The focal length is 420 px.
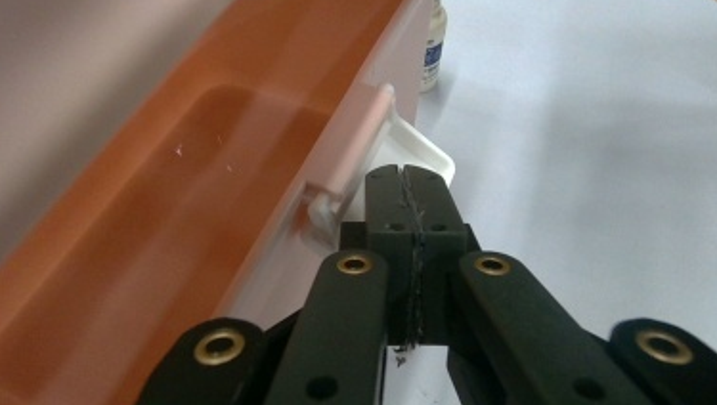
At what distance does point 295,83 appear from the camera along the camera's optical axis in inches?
10.31

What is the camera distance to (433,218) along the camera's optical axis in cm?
8.7

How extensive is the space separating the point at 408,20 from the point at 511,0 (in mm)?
262

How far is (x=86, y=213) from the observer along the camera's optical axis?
0.232 m

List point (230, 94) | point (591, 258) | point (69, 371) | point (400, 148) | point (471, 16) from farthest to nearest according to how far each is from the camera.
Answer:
point (471, 16), point (230, 94), point (591, 258), point (69, 371), point (400, 148)

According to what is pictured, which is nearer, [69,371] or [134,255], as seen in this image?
[69,371]

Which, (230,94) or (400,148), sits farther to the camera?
(230,94)

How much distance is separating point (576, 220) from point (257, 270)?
0.201m

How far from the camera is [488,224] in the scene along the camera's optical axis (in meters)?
0.228

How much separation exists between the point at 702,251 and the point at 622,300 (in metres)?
0.059

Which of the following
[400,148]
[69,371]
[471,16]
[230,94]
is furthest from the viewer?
[471,16]

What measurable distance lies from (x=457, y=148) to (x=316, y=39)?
4.12 inches

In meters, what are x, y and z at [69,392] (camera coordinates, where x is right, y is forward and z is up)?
(-0.130, 0.189, -0.086)

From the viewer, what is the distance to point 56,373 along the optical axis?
7.62 inches

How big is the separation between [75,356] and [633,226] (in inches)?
11.57

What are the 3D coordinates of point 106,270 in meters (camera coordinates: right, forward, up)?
(-0.131, 0.219, -0.035)

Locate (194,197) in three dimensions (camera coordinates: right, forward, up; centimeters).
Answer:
(-9.4, 24.0, 0.3)

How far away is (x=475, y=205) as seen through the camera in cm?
23.5

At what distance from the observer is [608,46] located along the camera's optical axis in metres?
0.299

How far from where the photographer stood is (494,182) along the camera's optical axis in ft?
0.795

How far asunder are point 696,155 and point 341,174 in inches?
10.62

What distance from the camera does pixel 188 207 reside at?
0.237 metres

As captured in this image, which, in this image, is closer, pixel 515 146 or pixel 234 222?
pixel 234 222
